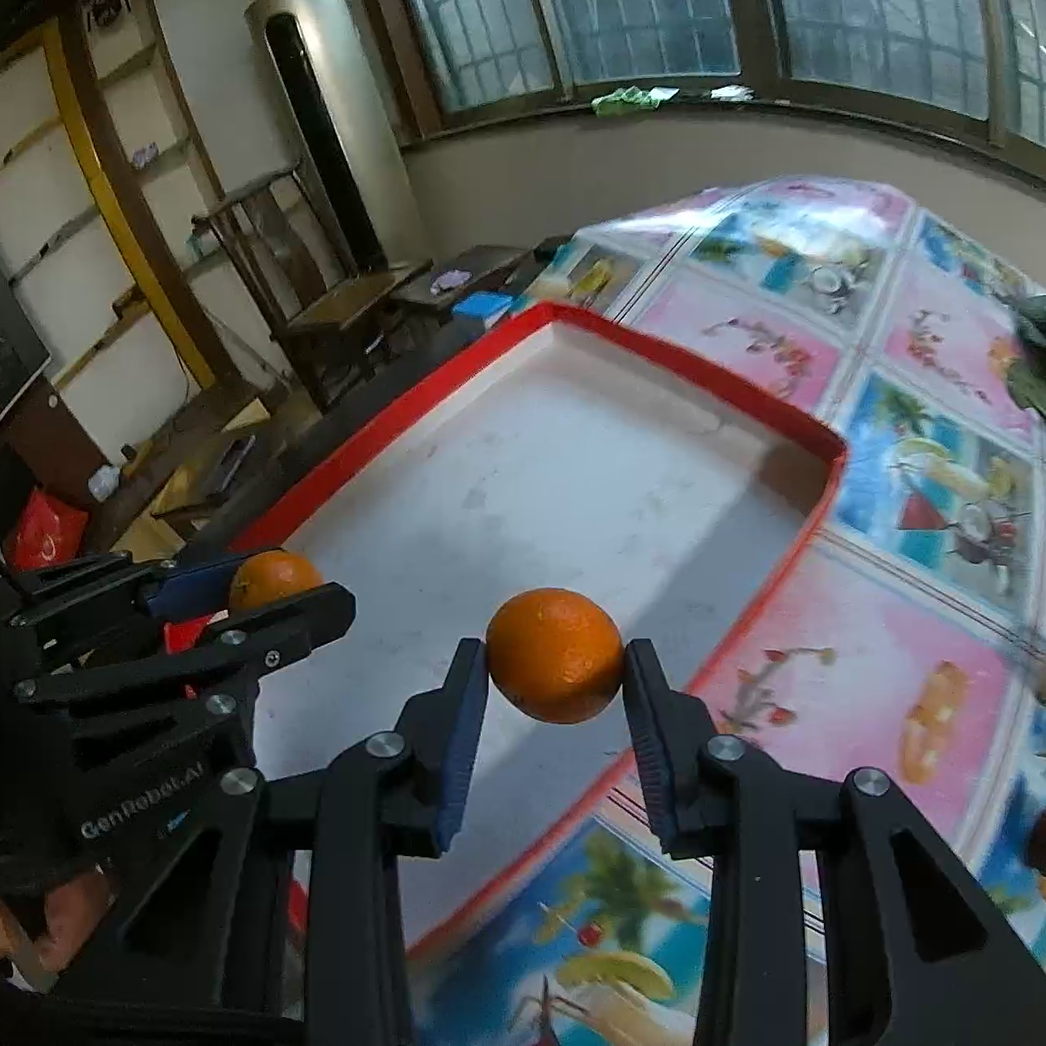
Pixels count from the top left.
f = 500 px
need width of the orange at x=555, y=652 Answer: 1.3 inches
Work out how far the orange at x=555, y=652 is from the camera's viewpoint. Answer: 4.3 inches
